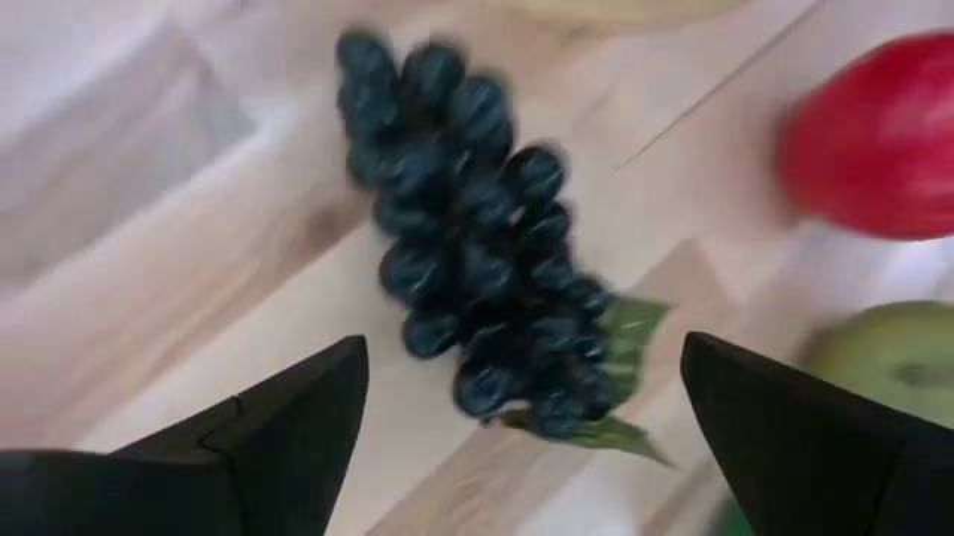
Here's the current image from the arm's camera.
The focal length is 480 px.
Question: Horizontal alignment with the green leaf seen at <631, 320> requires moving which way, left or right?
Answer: It's right for the green leaf seen at <631, 320>.

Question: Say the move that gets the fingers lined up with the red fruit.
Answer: You'd go 133 mm to the right and 37 mm up.

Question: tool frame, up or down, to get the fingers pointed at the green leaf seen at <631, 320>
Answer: For pointing at the green leaf seen at <631, 320>, the required vertical shift in the gripper's own frame is down.

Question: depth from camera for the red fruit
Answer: The red fruit sits about 179 mm away.

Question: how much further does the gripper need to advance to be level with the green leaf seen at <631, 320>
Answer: About 87 mm, forward only.

